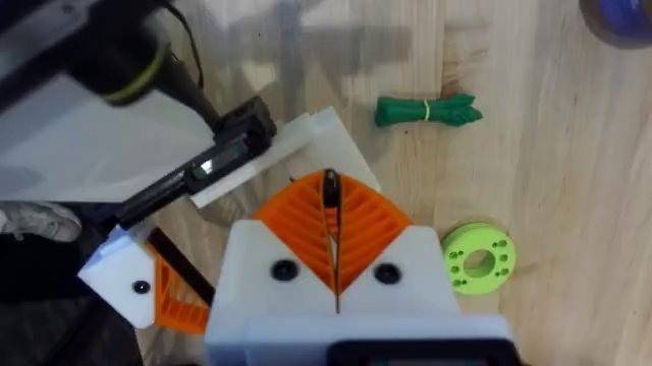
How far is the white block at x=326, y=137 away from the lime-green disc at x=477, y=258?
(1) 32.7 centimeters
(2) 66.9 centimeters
1

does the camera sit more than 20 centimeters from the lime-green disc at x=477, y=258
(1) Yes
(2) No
1

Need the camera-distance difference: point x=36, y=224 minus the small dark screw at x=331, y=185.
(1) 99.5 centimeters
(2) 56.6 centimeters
1

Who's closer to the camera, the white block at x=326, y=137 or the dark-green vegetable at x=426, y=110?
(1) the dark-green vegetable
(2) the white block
2

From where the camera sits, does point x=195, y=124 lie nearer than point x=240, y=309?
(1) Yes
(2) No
2

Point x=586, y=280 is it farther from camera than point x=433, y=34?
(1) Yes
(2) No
1

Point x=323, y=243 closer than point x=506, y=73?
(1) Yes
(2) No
1

